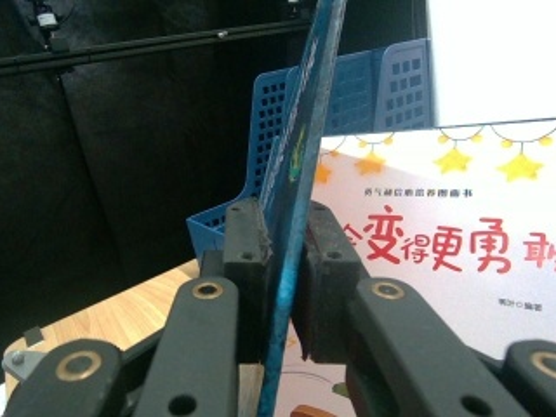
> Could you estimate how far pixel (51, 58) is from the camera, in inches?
39.3 in
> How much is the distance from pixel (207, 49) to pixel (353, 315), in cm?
139.4 cm
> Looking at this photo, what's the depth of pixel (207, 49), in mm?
1313 mm
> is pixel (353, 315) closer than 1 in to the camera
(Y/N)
N
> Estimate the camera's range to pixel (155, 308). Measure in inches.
20.2 in
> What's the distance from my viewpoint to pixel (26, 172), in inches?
41.2 in
